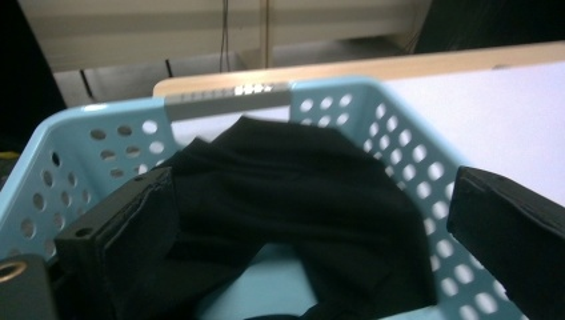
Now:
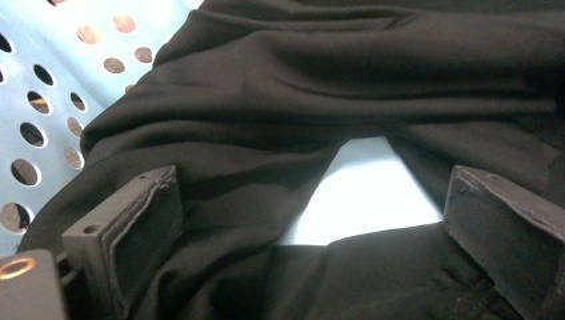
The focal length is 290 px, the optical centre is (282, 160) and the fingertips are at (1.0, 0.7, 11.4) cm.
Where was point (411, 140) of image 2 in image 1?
[306, 251]
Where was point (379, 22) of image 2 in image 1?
[289, 174]
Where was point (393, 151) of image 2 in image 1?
[297, 254]
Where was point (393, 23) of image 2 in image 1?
[298, 177]
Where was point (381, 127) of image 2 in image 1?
[288, 238]
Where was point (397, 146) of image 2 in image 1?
[300, 251]
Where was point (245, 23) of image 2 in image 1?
[211, 164]
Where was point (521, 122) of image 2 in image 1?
[370, 247]
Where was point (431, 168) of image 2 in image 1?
[316, 272]
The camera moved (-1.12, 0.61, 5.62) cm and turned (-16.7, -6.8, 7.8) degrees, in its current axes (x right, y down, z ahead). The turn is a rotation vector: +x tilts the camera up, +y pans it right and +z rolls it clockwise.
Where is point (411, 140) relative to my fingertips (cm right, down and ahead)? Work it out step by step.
Same point in image 1: (306, 251)
Lens distortion: small
Without the rotation = (306, 251) rotated by (16.7, 6.8, -7.8) degrees = (346, 158)
Disparity in x = 346 - 411 = -65 px
Pixels from centre = 346 - 282 = 64 px
Depth = (focal length * move right - pixels from centre * move ahead) / disparity = (290 * (-1.12) - 64 * 5.62) / (-65) = (-324.8 - 359.68) / (-65) = -684.48 / (-65) = 10.5 cm
Right of the camera = (x - centre x) * depth / focal length = (411 - 282) * 10.5 / 290 = 4.7 cm
Down from the camera = (y - centre y) * depth / focal length = (140 - 160) * 10.5 / 290 = -0.7 cm
From the fingertips = (right, down, depth) - fingertips = (4.7, -0.7, 10.5) - (1.0, 0.7, 11.4) = (3.7, -1.4, -0.9) cm
Is that point where the fingertips would close? maybe
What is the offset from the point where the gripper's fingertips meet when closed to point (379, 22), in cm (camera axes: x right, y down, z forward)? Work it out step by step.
Same point in image 1: (289, 174)
Lens distortion: small
Without the rotation = (289, 174) rotated by (16.7, 6.8, -7.8) degrees = (321, 84)
Disparity in y = 84 - 22 = 62 px
Pixels from centre = 84 - 160 = -76 px
Depth = (focal length * move down - pixels from centre * move ahead) / disparity = (290 * 0.61 - (-76) * 5.62) / 62 = (176.9 - (-427.12)) / 62 = 604.02 / 62 = 9.7 cm
Right of the camera = (x - centre x) * depth / focal length = (379 - 282) * 9.7 / 290 = 3.2 cm
Down from the camera = (y - centre y) * depth / focal length = (22 - 160) * 9.7 / 290 = -4.6 cm
From the fingertips = (right, down, depth) - fingertips = (3.2, -4.6, 9.7) - (1.0, 0.7, 11.4) = (2.2, -5.3, -1.7) cm
Is that point where the fingertips would close? no
